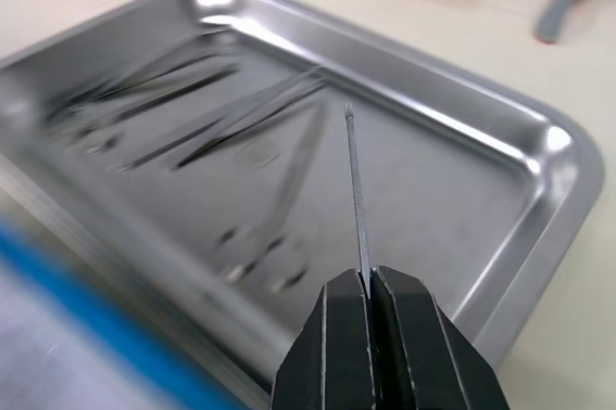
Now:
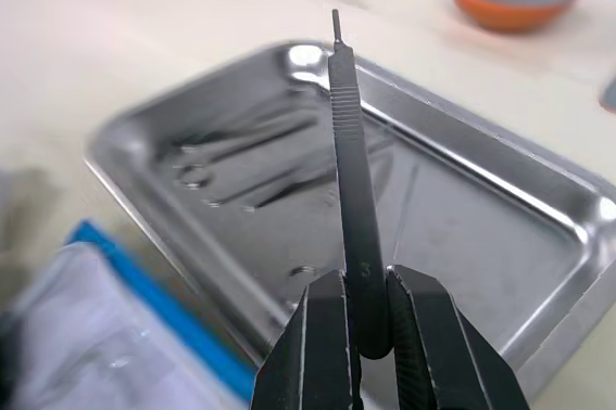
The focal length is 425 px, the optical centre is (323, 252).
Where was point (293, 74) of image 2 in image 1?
[204, 17]
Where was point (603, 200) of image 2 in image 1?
[553, 128]
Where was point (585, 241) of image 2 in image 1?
[537, 173]
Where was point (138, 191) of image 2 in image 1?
[24, 161]
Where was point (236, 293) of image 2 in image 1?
[160, 269]
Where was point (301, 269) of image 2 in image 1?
[233, 234]
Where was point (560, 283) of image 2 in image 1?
[516, 220]
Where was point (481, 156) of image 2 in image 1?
[422, 93]
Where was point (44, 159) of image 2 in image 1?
out of view
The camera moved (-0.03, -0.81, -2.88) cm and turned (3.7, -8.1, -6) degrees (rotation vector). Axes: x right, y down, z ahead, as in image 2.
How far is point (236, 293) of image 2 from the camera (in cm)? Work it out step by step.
Match in image 1: (160, 269)
Lens distortion: small
Corrected for the turn = (160, 269) rotated by (-3.7, 8.1, 6) degrees = (223, 282)
Disparity in x = 223 - 236 = -13 px
Pixels from centre = 223 - 323 = -100 px
Depth = (focal length * move right - pixels from centre * move ahead) / disparity = (425 * (-0.03) - (-100) * (-2.88)) / (-13) = (-12.75 - 288) / (-13) = -300.75 / (-13) = 23.1 cm
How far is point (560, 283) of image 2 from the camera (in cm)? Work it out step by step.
Match in image 1: (516, 220)
Lens distortion: small
Corrected for the turn = (516, 220) rotated by (-3.7, 8.1, 6) degrees = (595, 271)
Disparity in x = 595 - 560 = 35 px
Pixels from centre = 595 - 323 = 272 px
Depth = (focal length * move right - pixels from centre * move ahead) / disparity = (425 * (-0.03) - 272 * (-2.88)) / 35 = (-12.75 - (-783.36)) / 35 = 770.61 / 35 = 22.0 cm
